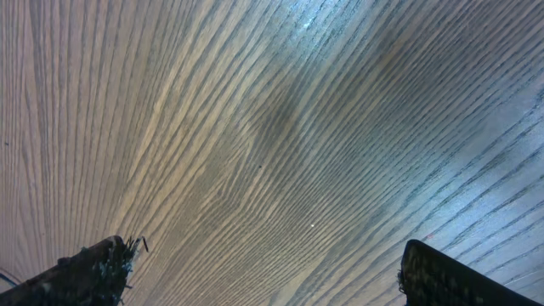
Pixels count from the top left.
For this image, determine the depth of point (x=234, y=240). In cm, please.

~23.0 centimeters

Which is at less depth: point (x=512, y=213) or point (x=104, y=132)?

Point (x=512, y=213)

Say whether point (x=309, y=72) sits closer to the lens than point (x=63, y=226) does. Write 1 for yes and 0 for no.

1

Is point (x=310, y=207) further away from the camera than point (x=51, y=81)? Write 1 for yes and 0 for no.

0

